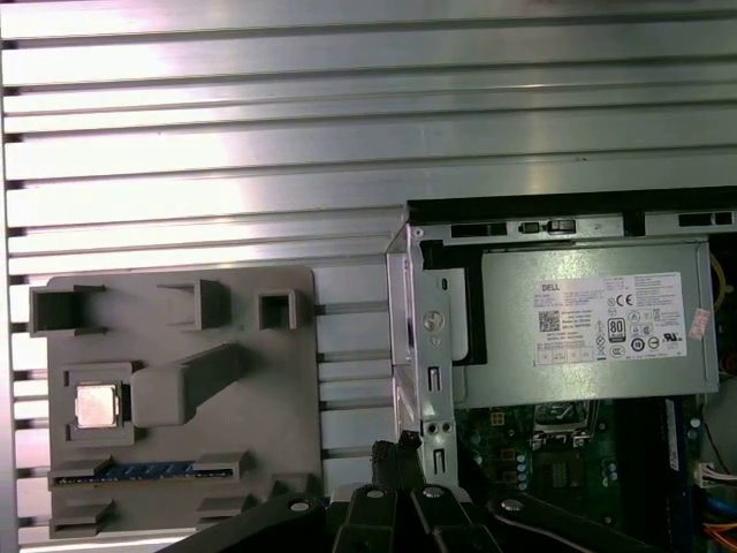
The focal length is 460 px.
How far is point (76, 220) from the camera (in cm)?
38.3
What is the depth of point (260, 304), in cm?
33.8
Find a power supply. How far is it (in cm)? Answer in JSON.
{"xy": [576, 347], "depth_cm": 22.6}
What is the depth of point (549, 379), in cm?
22.6
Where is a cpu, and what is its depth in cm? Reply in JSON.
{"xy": [98, 406], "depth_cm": 35.7}
